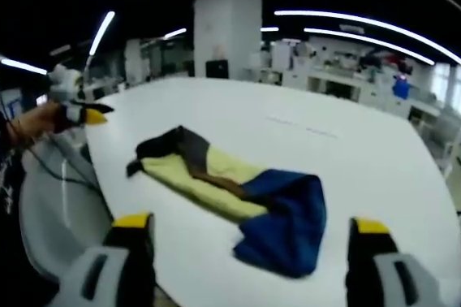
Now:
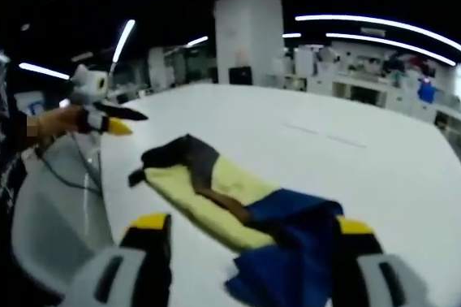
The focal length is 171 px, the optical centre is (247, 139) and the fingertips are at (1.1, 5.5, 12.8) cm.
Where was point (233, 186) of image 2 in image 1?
[226, 170]
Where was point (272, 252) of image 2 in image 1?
[267, 219]
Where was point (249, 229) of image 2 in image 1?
[246, 203]
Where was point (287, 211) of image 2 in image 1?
[277, 186]
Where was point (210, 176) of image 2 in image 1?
[205, 162]
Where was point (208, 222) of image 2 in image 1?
[210, 200]
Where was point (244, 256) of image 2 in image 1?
[244, 224]
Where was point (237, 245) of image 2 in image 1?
[237, 216]
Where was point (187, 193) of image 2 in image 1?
[186, 178]
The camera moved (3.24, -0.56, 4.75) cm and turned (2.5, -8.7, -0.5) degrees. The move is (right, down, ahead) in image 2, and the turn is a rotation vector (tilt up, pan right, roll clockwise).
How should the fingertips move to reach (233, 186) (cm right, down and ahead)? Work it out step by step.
In image 1: (226, 170)
Lens distortion: small
Corrected for the turn = (226, 170) rotated by (-2.5, 8.7, 0.5) degrees = (252, 177)
Disparity in x = 252 - 233 = 19 px
Pixels from centre = 252 - 247 = 5 px
Depth = (focal length · move right - pixels from centre · move ahead) / disparity = (171 · 3.24 - 5 · 4.75) / 19 = (554.04 - 23.75) / 19 = 530.29 / 19 = 27.9 cm
Right of the camera ≈ -2.4 cm
Down from the camera ≈ 7.9 cm
Offset = (right, down, depth) - fingertips = (-2.4, 7.9, 27.9) - (1.1, 5.5, 12.8) = (-3.5, 2.4, 15.1) cm
Between the fingers? no
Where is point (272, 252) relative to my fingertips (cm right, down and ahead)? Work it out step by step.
In image 1: (267, 219)
Lens distortion: too large to triangulate
Depth ≈ 15.8 cm
Right of the camera ≈ 2.7 cm
Down from the camera ≈ 12.5 cm
Offset = (right, down, depth) - fingertips = (2.7, 12.5, 15.8) - (1.1, 5.5, 12.8) = (1.6, 7.0, 3.0) cm
Between the fingers? no
